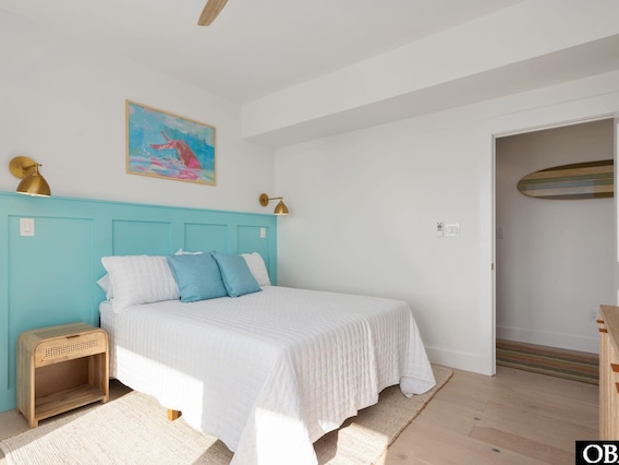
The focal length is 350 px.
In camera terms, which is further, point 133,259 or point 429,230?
point 429,230

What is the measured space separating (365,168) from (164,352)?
252cm

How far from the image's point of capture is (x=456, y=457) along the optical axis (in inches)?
70.2

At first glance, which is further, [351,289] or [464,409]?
[351,289]

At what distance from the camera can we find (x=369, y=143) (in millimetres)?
3586

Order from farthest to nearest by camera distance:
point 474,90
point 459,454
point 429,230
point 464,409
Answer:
point 429,230
point 474,90
point 464,409
point 459,454

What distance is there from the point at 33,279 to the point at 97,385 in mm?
859

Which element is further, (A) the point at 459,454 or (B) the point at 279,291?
(B) the point at 279,291

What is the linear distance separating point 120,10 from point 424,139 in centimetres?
257

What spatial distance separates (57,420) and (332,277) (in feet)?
8.51

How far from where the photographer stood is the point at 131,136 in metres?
2.98

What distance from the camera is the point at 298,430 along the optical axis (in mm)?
1515

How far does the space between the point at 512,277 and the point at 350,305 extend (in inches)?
95.7

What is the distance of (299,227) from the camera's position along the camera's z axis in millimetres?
4191

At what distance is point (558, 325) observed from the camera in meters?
3.65

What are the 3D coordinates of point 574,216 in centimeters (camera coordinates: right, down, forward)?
(271, -16, 358)

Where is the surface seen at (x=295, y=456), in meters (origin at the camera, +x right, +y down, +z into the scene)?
(-0.06, 0.95, 1.49)

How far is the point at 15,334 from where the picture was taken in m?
2.31

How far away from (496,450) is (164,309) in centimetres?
213

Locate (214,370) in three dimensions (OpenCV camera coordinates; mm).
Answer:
(-489, 705, 1786)

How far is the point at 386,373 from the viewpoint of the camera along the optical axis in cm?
230

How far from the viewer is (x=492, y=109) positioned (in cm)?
291

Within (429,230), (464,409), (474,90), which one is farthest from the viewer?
(429,230)
